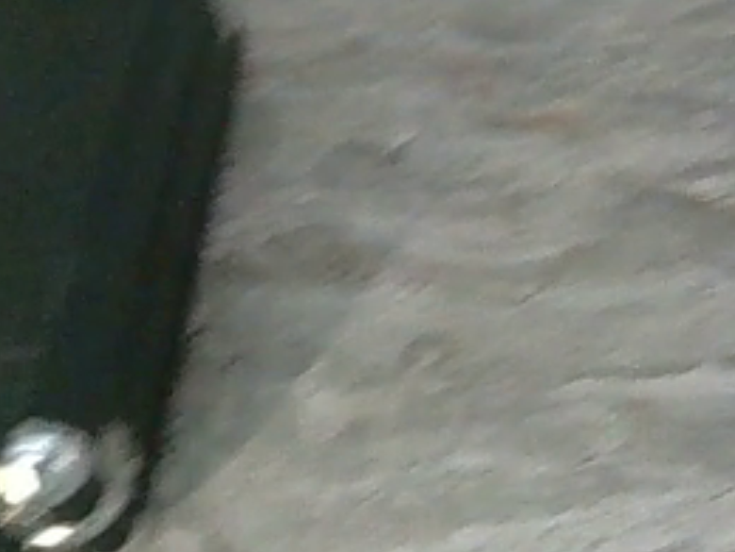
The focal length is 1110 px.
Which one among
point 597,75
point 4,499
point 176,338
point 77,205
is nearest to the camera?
point 4,499

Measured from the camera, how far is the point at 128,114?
323 millimetres

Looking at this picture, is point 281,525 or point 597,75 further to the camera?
point 597,75

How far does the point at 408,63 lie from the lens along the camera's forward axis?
40.2cm

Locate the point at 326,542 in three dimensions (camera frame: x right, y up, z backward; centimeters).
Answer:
(-1.2, -7.1, -30.9)

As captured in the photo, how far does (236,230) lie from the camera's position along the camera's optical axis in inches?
14.69

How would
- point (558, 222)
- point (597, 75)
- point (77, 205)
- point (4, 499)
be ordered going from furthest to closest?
point (597, 75)
point (558, 222)
point (77, 205)
point (4, 499)

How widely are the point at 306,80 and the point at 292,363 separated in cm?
11.8

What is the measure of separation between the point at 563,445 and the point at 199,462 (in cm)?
10.3

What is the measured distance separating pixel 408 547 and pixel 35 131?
0.160 m

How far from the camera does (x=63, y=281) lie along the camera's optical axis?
290 mm

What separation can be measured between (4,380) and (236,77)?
15.5cm

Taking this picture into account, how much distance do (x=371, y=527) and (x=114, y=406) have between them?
3.04 inches

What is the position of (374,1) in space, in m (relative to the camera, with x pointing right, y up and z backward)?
(0.003, 0.106, -0.423)

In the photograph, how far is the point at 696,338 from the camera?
32.4 cm

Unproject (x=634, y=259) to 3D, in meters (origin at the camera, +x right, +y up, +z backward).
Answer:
(0.078, 0.006, -0.341)

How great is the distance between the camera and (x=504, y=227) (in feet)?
1.164

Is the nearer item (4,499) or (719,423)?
(4,499)

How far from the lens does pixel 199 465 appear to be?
1.074 ft

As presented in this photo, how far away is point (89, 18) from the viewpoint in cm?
35.0

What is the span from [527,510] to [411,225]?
0.100 meters

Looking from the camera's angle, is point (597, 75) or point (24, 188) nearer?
point (24, 188)

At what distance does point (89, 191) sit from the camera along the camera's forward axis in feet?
1.007
